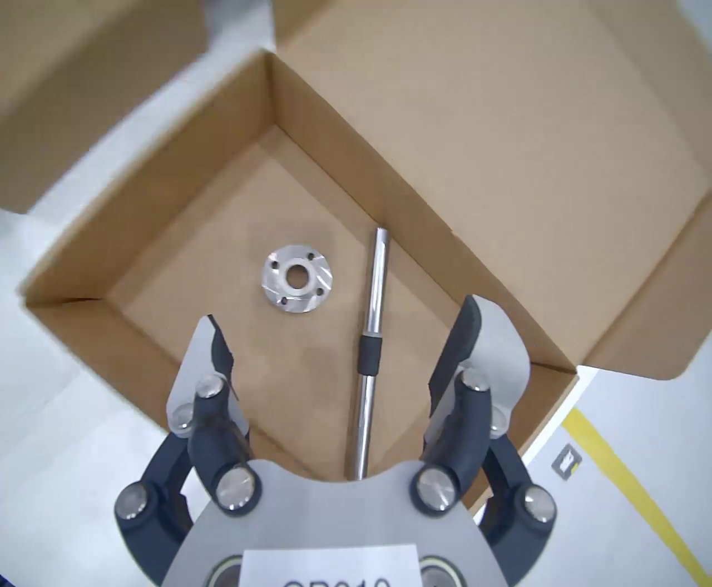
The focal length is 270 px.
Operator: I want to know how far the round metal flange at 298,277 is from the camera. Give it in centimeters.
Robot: 22.7cm.
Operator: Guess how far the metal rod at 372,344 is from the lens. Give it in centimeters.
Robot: 22.3cm.
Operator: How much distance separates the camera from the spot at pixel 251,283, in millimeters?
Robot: 226mm.
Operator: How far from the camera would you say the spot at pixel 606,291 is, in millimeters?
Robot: 183mm.
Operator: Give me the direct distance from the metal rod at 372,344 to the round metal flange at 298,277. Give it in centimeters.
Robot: 8.4cm.
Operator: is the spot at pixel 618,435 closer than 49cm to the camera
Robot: No.
